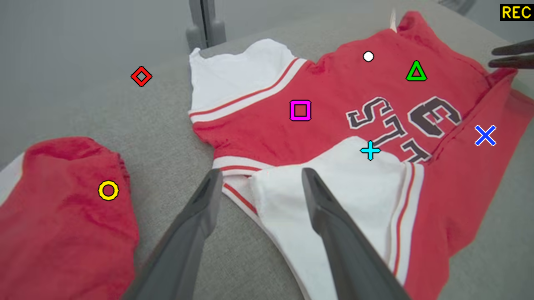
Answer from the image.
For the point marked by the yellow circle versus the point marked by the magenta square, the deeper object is the point marked by the magenta square.
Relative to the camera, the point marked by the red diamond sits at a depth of 243 millimetres.
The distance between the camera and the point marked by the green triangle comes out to 268 millimetres.
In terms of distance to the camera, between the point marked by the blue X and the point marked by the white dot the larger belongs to the point marked by the white dot.
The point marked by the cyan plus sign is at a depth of 186 millimetres.
